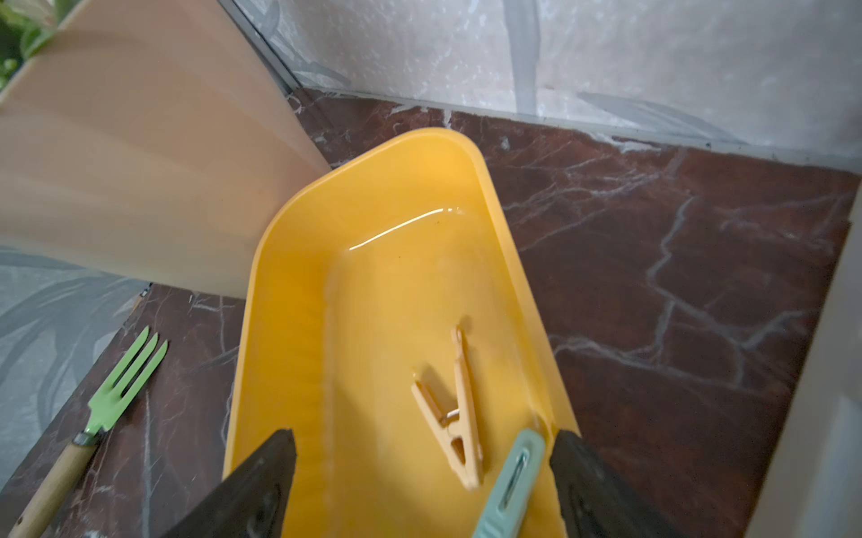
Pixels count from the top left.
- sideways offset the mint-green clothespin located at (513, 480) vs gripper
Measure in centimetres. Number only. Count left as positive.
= -4
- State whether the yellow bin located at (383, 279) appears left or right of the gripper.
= left
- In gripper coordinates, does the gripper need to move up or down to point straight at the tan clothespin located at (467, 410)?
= down
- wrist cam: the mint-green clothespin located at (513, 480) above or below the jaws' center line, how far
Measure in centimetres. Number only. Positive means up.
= -6
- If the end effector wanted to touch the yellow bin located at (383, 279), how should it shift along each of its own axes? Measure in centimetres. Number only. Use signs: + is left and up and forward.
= 3, -2, 14
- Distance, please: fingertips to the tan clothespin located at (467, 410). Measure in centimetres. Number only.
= 7
